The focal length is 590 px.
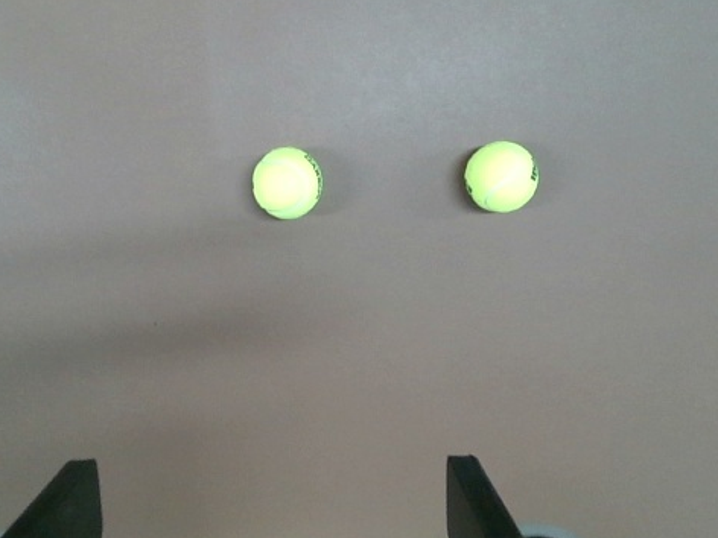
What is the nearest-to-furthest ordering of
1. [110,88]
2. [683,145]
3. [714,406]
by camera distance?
[110,88] < [683,145] < [714,406]

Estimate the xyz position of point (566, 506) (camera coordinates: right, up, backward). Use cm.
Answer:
(23.6, -27.2, -69.6)

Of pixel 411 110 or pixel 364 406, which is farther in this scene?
pixel 364 406

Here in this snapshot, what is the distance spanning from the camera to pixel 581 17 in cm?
57.7

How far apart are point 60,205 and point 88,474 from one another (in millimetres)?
510

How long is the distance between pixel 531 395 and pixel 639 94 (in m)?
0.331

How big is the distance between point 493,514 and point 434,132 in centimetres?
50.9

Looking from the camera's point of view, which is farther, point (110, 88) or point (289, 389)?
point (289, 389)

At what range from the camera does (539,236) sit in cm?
62.4

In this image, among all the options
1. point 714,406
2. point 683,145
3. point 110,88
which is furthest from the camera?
point 714,406

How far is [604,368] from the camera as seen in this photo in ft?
2.169

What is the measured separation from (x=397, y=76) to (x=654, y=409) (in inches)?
18.05

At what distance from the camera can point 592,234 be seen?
0.627 metres

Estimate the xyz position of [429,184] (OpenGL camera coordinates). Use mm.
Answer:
(71, 86, -605)

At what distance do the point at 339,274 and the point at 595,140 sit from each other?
11.44 inches

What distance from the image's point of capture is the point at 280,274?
0.615 m

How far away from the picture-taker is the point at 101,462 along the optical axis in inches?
25.54

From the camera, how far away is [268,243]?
1.990ft

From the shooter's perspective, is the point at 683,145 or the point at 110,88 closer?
the point at 110,88

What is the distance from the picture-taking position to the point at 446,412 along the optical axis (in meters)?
0.661

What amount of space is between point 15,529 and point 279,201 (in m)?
0.444

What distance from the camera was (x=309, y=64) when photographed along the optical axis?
56.9cm

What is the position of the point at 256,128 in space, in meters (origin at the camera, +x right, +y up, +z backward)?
(-0.103, 0.141, -0.580)
